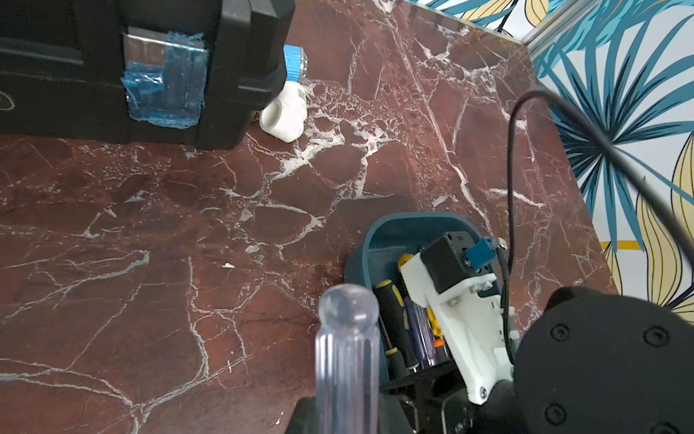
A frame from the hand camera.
Operator: Which is nearest the camera out of the spot at (x=20, y=28) and the spot at (x=615, y=57)? Reply in plain English.
Robot: Pretty sure it's the spot at (x=20, y=28).
Operator: Give me the range from the camera to the spot at (x=616, y=385). Round it. Reply in plain English.
Robot: I'd estimate 11 centimeters.
Operator: Of the spot at (x=131, y=361) and the spot at (x=294, y=161), which is a longer way from the camera? Reply in plain English.
Robot: I think the spot at (x=294, y=161).
Operator: Of the spot at (x=505, y=115) and the spot at (x=225, y=387), which is a longer way from the camera? Reply in plain English.
Robot: The spot at (x=505, y=115), I'd say.
Operator: Work out how far the spot at (x=616, y=385) is from the spot at (x=225, y=387). Round it. Reply in plain English.
Robot: Roughly 26 centimeters in a straight line.
Operator: How far is the spot at (x=131, y=361) from the spot at (x=615, y=57)? Round it. Reply in plain English.
Robot: Roughly 86 centimeters.
